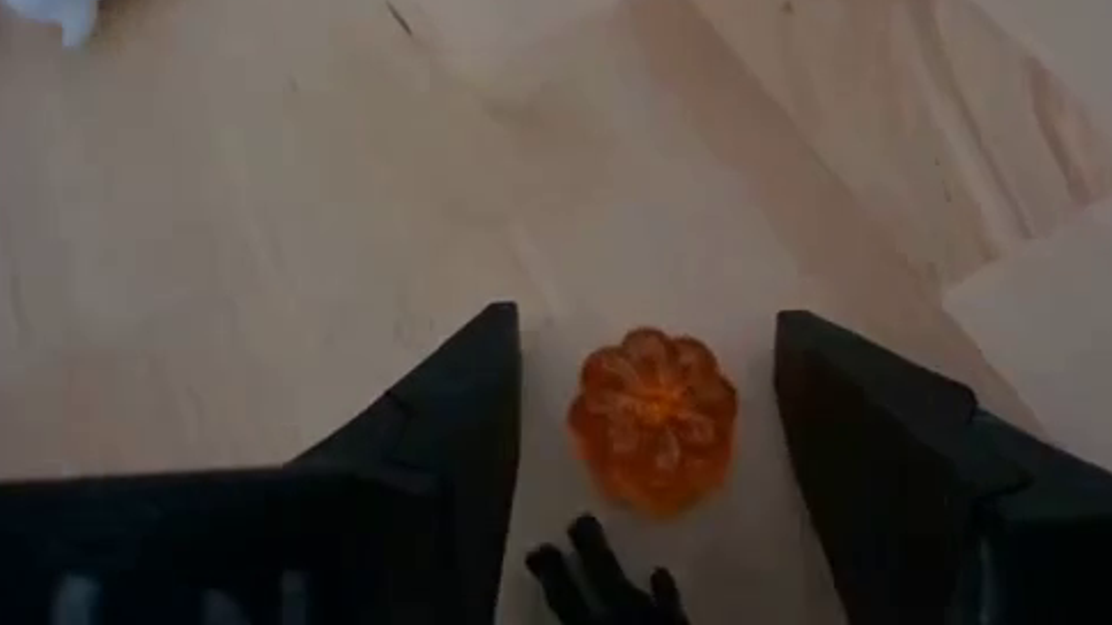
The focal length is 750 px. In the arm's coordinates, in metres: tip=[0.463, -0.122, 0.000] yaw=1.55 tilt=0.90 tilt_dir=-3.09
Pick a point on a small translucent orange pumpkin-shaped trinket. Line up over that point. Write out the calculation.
Small translucent orange pumpkin-shaped trinket: pixel (651, 419)
Spot straight below the gripper: (687, 347)
Error right in the picture ≈ -0.006 m
Error up in the picture ≈ -0.011 m
Picture right, in the arm's axes = (cos(yaw), sin(yaw)) = (cos(1.55), sin(1.55)) = (0.021, 1.000)
Picture up, in the arm's axes = (-sin(yaw), cos(yaw)) = (-1.000, 0.021)
Move = error right * picture right + error up * picture up = -0.006 * (0.021, 1.000) + (-0.011) * (-1.000, 0.021) = (0.011, -0.006) m
Goal = tip + move = (0.463, -0.122) + (0.011, -0.006) = (0.474, -0.128) m
Length of the move = sqrt(0.011^2 + (-0.006)^2) = 0.013 m
Already lined up (within 0.02 m)? 0.013 < 0.02, so yes
